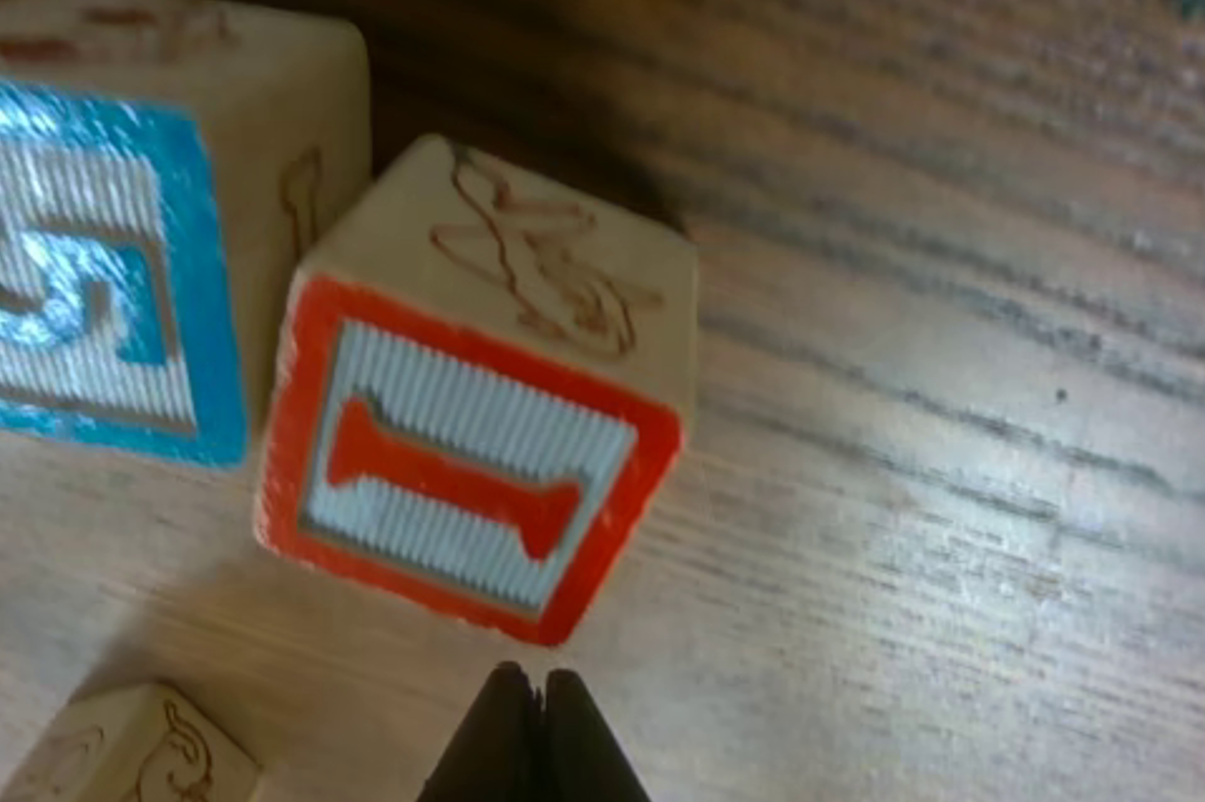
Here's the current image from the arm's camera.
**Which vertical line of a 3x3 composition grid lies closer to the pale wooden block at column 127, row 793: right or left?**
Left.

**Does nudging the cube at column 484, row 403 on its left side, as the camera sees it, move it closer or farther, relative to the pale wooden block at column 127, row 793?**
Farther.

